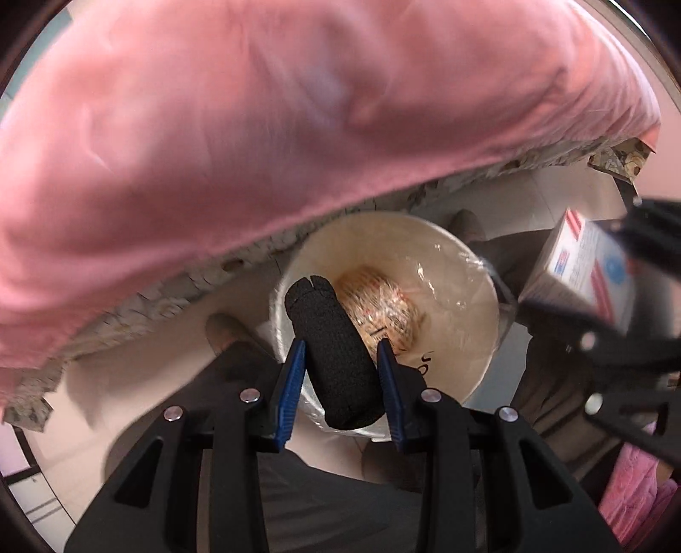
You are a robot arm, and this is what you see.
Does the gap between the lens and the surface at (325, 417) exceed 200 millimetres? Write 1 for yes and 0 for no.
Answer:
0
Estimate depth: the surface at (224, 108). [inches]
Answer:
Approximately 3 inches.
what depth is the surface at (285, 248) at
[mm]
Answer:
Approximately 269 millimetres.
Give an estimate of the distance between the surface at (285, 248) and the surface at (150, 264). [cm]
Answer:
Approximately 16 centimetres.
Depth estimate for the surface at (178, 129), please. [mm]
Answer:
Approximately 72 millimetres.
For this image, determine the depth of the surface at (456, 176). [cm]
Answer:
Approximately 23 centimetres.
